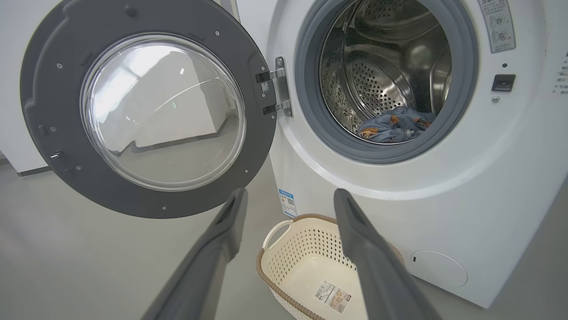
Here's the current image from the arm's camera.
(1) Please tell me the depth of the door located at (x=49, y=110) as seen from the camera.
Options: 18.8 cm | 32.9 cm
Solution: 32.9 cm
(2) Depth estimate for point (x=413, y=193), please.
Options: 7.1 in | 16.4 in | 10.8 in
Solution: 16.4 in
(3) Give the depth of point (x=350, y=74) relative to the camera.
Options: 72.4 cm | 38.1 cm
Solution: 72.4 cm
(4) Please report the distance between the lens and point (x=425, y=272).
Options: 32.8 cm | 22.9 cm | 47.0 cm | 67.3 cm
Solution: 47.0 cm
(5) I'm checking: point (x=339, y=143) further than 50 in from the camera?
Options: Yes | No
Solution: No
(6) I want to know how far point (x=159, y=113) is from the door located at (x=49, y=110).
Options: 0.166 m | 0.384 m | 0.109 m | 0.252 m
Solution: 0.166 m
